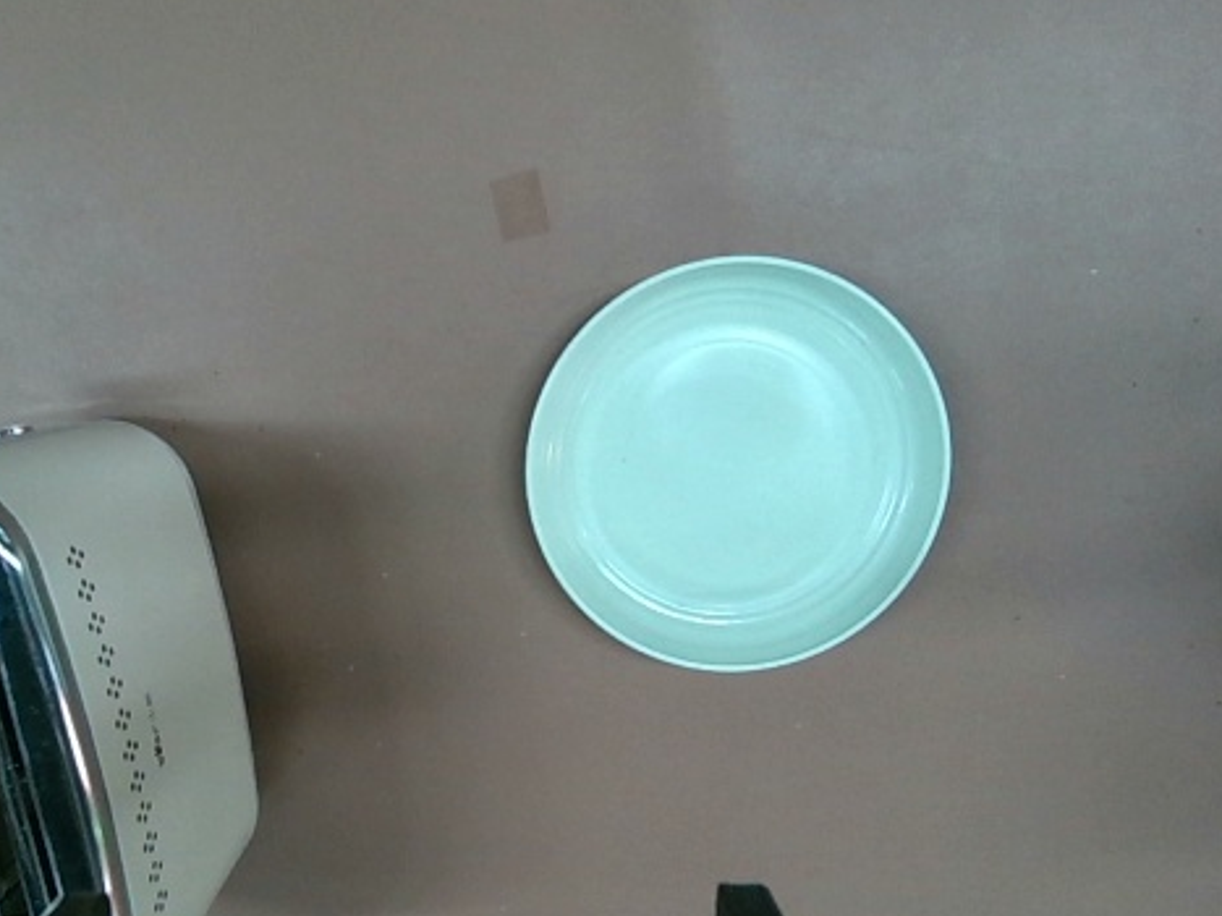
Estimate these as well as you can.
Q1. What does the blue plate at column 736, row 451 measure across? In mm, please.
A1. About 200 mm.

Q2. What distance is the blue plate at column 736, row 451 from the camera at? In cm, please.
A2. Approximately 49.6 cm.

